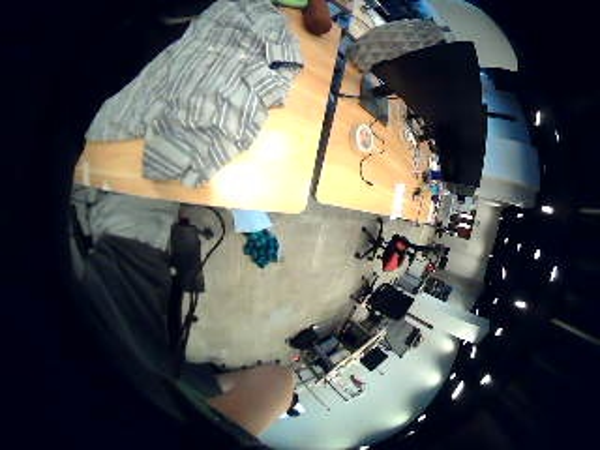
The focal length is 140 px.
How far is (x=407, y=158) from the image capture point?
2.594 ft

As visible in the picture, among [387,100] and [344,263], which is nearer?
[387,100]

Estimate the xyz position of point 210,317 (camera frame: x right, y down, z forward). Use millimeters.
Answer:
(-940, 1158, 1061)

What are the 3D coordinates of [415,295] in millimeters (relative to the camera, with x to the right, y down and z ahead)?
(3209, 2589, 2991)

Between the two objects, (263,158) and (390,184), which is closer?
(263,158)

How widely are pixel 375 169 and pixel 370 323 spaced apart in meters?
4.440

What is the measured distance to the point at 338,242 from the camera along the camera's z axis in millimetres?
1818

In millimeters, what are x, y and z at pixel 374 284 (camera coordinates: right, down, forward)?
(1367, 1525, 2389)

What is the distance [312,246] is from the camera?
1600 millimetres

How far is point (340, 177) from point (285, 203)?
0.808 feet

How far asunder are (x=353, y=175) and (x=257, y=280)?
133.0 centimetres

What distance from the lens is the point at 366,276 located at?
235.0 cm

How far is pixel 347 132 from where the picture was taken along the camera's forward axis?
0.493 meters

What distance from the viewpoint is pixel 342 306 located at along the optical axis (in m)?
2.111

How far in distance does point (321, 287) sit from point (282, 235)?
1021 millimetres

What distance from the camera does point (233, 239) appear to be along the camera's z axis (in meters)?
1.164

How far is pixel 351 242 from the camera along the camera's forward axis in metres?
1.965

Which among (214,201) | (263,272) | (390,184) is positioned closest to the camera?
(214,201)

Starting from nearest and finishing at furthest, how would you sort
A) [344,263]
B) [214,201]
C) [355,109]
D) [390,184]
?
1. [214,201]
2. [355,109]
3. [390,184]
4. [344,263]

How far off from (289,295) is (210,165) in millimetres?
1713

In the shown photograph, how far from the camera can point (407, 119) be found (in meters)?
0.742

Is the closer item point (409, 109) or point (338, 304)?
point (409, 109)

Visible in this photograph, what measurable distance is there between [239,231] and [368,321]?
4.269m
